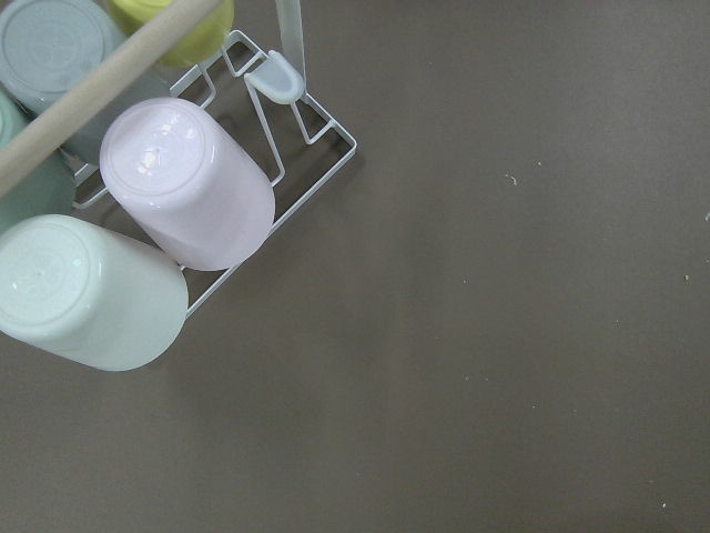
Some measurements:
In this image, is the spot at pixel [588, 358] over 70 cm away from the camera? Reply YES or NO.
NO.
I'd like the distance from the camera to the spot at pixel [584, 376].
Around 39.8 cm.
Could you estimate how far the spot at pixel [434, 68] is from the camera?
Around 41.8 cm.
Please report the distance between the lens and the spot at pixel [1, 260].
Around 21.9 cm.
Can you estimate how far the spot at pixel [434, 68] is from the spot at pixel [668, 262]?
Around 24.5 cm.
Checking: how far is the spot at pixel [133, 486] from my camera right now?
Around 36.3 cm.
